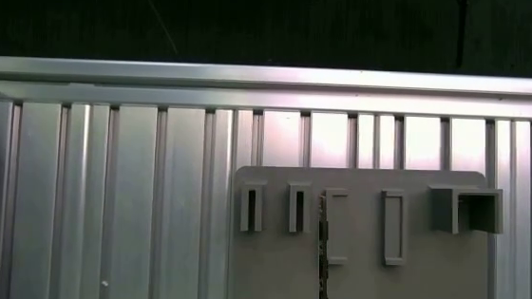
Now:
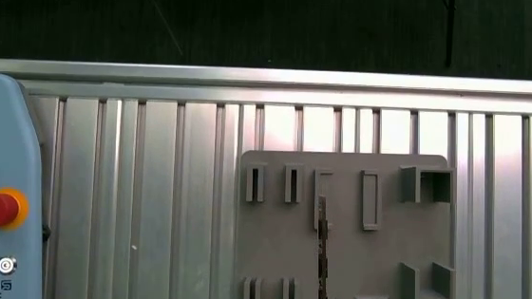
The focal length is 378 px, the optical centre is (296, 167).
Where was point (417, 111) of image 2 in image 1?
[448, 118]
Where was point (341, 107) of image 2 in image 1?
[357, 113]
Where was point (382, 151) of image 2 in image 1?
[406, 167]
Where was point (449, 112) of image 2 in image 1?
[487, 119]
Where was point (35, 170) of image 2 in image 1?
out of view
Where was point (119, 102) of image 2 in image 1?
[86, 106]
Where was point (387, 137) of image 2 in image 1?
[412, 149]
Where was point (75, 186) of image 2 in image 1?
[32, 209]
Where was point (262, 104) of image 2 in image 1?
[261, 110]
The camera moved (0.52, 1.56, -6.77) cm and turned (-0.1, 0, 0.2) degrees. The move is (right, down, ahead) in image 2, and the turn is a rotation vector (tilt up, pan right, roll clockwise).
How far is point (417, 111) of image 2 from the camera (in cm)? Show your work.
In image 1: (448, 118)
Lens distortion: small
Without the rotation = (448, 118) rotated by (0.1, 0, -0.2) degrees = (448, 117)
Disparity in x = 448 - 417 = 31 px
Pixels from centre = 448 - 296 = 152 px
Depth = (focal length * move right - pixels from centre * move ahead) / disparity = (378 * 0.52 - 152 * (-6.77)) / 31 = (196.56 - (-1029.04)) / 31 = 1225.6 / 31 = 39.5 cm
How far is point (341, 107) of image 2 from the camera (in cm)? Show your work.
In image 1: (357, 113)
Lens distortion: small
Without the rotation = (357, 113) rotated by (0.1, 0, -0.2) degrees = (357, 112)
Disparity in x = 357 - 341 = 16 px
Pixels from centre = 357 - 296 = 61 px
Depth = (focal length * move right - pixels from centre * move ahead) / disparity = (378 * 0.52 - 61 * (-6.77)) / 16 = (196.56 - (-412.97)) / 16 = 609.53 / 16 = 38.1 cm
